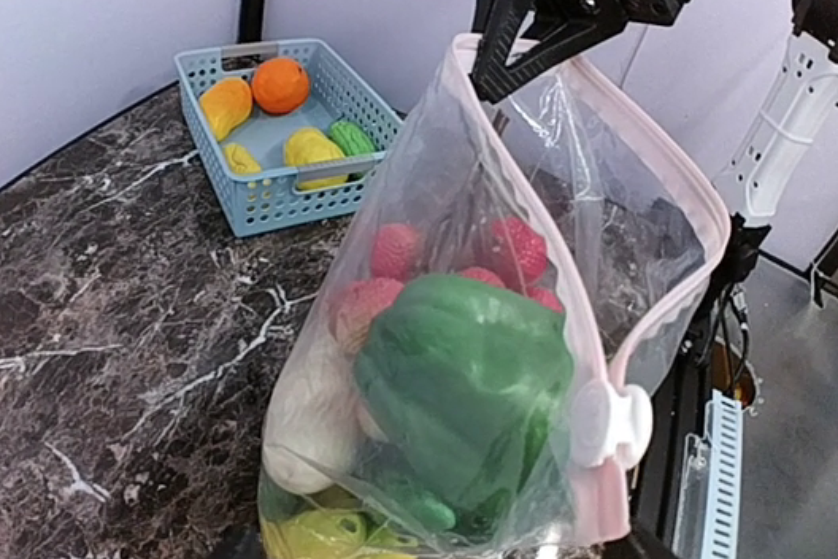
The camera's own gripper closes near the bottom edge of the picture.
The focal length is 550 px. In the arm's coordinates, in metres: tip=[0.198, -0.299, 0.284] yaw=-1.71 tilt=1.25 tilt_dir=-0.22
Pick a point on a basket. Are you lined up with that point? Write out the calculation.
Basket: pixel (264, 202)
Going straight down, the gripper lands: below the image
Gap right in the image ≈ -0.111 m
Gap up in the image ≈ 0.374 m
Image right, in the arm's axes = (cos(yaw), sin(yaw)) = (cos(-1.71), sin(-1.71)) = (-0.139, -0.990)
Image up, in the arm's axes = (-sin(yaw), cos(yaw)) = (0.990, -0.139)
Move = gap right × image right + gap up × image up = -0.111 × (-0.139, -0.990) + 0.374 × (0.990, -0.139) = (0.386, 0.058) m
New position = tip + move = (0.198, -0.299) + (0.386, 0.058) = (0.584, -0.241) m
Distance to move = √(0.386² + 0.058²) = 0.390 m
Lined up (within 0.02 m)? 0.390 ≥ 0.02, so no
